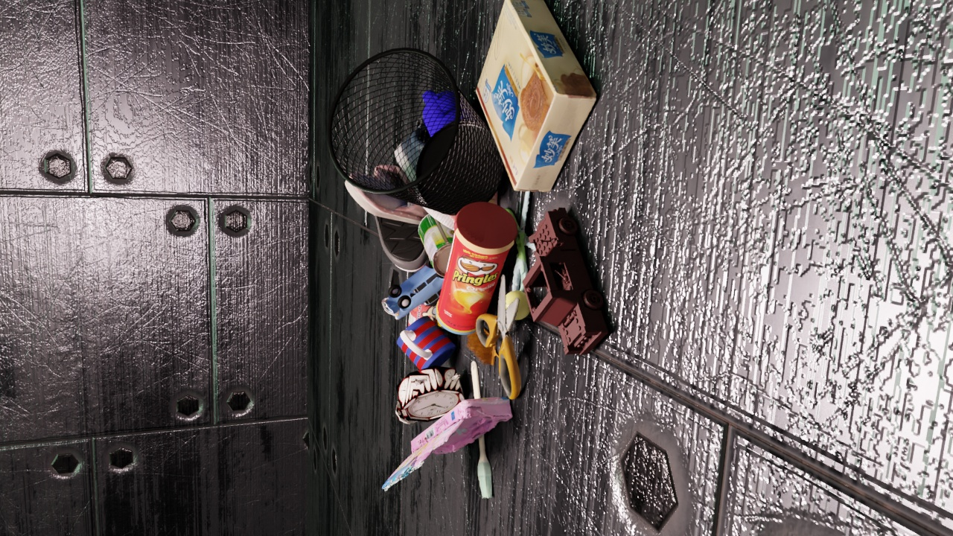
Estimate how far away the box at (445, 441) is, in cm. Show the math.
Edges: (382, 485), (511, 407)
Actual size parallel to the image plane ≈ 23.1 cm
Size in pixels = sqrt((511 - 382)^2 + (485 - 407)^2) = 151 px
Focal length ≈ 680 px
Depth = focal length * actual size / size in pixels = 680 * 23.1 / 151 = 104.0 cm
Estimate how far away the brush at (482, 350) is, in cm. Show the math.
Edges: (466, 340), (496, 356)
Actual size parallel to the image plane ≈ 5.2 cm
Size in pixels = sqrt((496 - 466)^2 + (356 - 340)^2) = 34 px
Depth = focal length * actual size / size in pixels = 680 * 5.2 / 34 = 104.0 cm
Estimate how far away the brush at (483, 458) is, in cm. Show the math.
Edges: (475, 361), (486, 498)
Actual size parallel to the image plane ≈ 22.2 cm
Size in pixels = sqrt((486 - 475)^2 + (498 - 361)^2) = 137 px
Depth = focal length * actual size / size in pixels = 680 * 22.2 / 137 = 110.2 cm
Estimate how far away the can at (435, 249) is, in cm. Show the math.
Edges: (422, 218), (444, 274)
Actual size parallel to the image plane ≈ 10.2 cm
Size in pixels = sqrt((444 - 422)^2 + (274 - 218)^2) = 60 px
Depth = focal length * actual size / size in pixels = 680 * 10.2 / 60 = 115.6 cm
